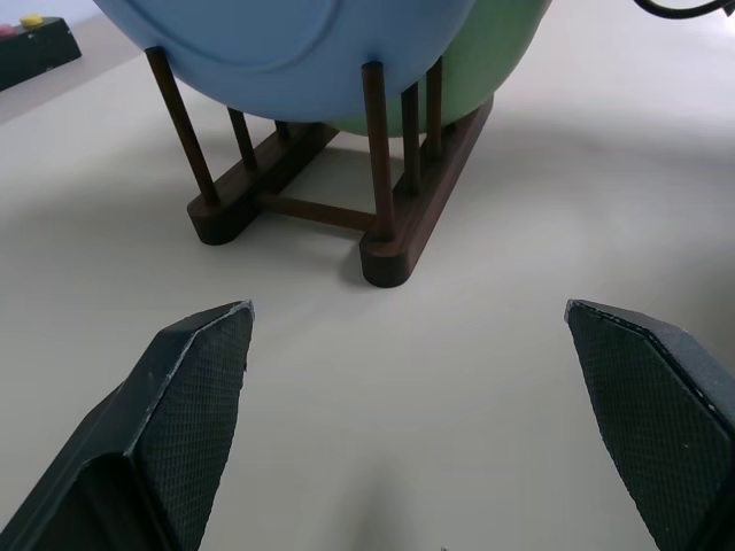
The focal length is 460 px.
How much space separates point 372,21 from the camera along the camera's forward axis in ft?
0.497

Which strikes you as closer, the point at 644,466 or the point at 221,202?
the point at 644,466

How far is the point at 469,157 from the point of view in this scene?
0.283m

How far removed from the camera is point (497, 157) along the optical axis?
279mm

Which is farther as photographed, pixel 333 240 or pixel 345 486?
pixel 333 240

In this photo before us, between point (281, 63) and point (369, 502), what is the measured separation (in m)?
0.159

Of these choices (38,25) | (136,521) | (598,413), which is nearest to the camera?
(136,521)

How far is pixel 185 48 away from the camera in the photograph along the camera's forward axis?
184mm

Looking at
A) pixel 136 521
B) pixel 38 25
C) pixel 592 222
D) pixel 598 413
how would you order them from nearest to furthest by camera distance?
pixel 136 521, pixel 598 413, pixel 592 222, pixel 38 25

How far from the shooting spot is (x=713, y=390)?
62 millimetres

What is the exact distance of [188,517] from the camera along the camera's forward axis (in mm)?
67

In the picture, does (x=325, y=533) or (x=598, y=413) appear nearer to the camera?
(x=598, y=413)

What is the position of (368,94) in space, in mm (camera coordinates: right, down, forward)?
(-1, -67, 168)

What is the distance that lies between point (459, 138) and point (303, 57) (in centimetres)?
12.2

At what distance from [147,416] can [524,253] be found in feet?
0.625

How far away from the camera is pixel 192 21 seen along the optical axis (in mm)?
172

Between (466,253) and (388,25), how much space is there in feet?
0.357

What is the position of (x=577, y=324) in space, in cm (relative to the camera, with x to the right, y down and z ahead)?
(4.5, 1.1, 9.8)

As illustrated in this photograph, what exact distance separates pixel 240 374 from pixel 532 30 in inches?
8.37

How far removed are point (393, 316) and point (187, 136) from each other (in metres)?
0.127

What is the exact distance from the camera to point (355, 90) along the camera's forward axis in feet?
0.593

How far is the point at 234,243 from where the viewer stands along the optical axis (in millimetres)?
244

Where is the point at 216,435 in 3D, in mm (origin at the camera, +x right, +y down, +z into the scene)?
(-27, 28, 79)
